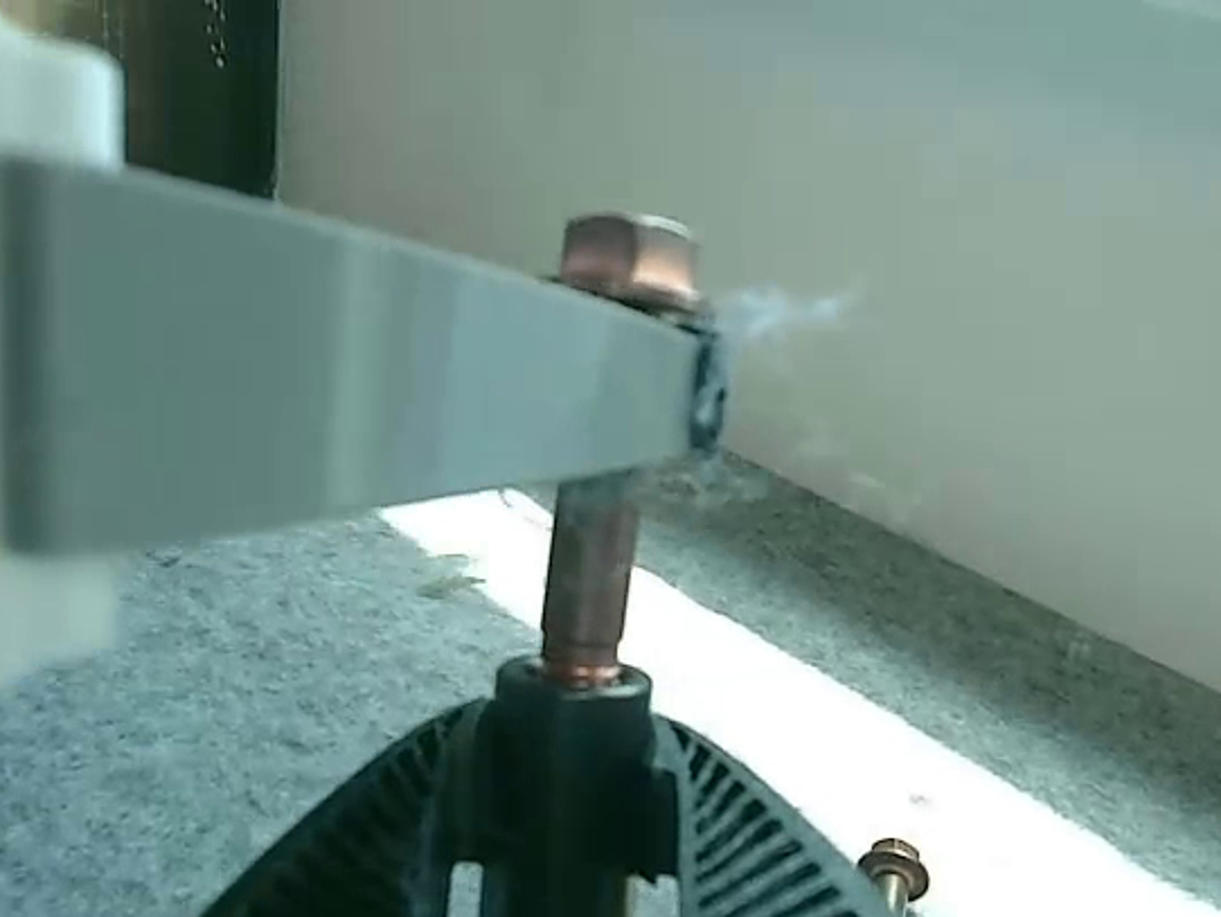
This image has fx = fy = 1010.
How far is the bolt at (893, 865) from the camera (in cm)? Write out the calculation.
Physical size ≈ 2.0 cm
Edges: (876, 841), (917, 898)
Apparent size = √((917 − 876)² + (898 − 841)²) = 70 px
Distance = focal length × physical size / apparent size = 1010 × 2.0 / 70 = 28.9 cm
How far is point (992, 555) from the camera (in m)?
0.48
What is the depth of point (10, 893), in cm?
24.1
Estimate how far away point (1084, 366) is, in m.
0.43
